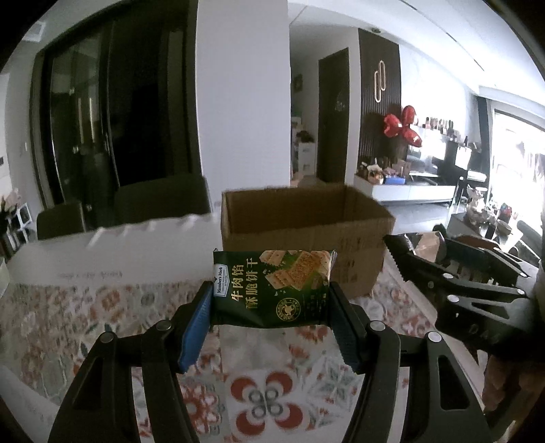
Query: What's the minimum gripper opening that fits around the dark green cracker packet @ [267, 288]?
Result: 4.4 cm
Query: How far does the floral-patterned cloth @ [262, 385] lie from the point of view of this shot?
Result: 20.6 cm
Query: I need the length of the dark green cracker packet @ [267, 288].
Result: 6.5 cm
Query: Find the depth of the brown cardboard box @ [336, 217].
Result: 39.5 cm
